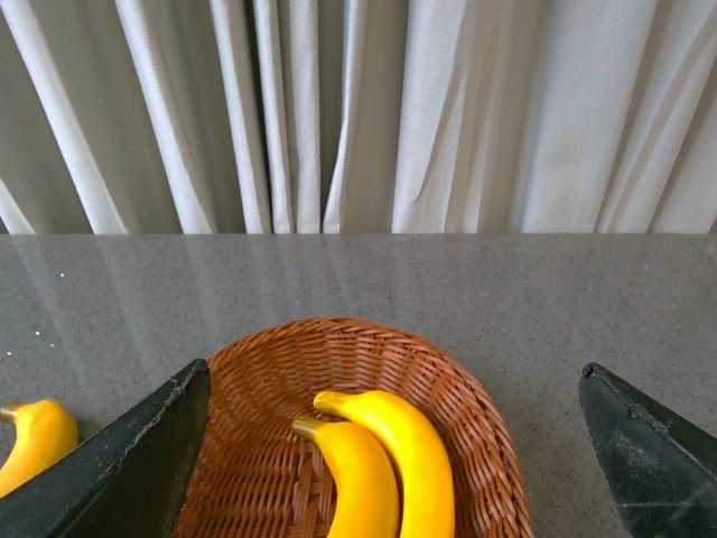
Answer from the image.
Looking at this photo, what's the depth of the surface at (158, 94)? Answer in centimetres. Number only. 55.5
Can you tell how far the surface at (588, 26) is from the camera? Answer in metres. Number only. 0.477
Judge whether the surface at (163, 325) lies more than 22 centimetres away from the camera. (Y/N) Y
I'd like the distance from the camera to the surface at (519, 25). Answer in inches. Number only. 19.4
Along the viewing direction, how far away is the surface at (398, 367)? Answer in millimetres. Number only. 370
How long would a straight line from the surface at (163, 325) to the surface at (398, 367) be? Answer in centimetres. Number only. 27.6
